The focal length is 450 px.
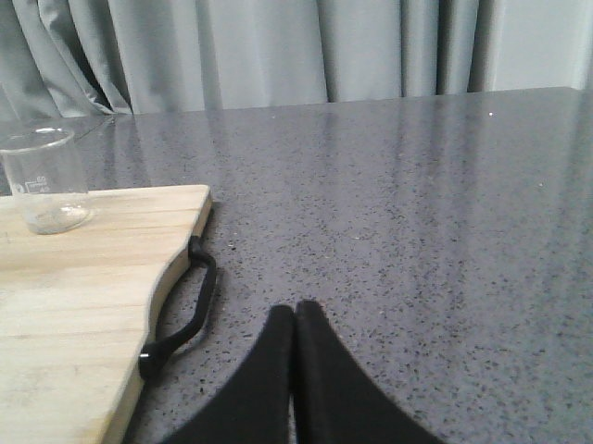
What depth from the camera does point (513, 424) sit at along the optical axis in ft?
0.589

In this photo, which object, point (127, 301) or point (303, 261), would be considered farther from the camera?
point (303, 261)

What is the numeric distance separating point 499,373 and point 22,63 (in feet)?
2.397

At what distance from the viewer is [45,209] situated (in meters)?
0.304

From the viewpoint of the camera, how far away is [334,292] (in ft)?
0.857

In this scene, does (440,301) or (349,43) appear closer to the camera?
(440,301)

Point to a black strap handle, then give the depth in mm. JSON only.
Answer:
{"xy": [203, 301], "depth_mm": 241}

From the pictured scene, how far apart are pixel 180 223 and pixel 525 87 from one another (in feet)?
1.922

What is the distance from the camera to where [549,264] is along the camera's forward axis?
27.5cm

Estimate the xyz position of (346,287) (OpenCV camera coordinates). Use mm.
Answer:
(28, 44, 266)

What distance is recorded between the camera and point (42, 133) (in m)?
0.321

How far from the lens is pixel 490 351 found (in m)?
0.215

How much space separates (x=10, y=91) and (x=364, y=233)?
61.7cm

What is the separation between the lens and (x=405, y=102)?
656 mm

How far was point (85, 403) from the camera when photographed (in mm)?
176

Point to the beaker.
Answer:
[45, 180]

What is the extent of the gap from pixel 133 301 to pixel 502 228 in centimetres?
24.3

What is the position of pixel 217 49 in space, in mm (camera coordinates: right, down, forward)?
(-122, -240, 671)
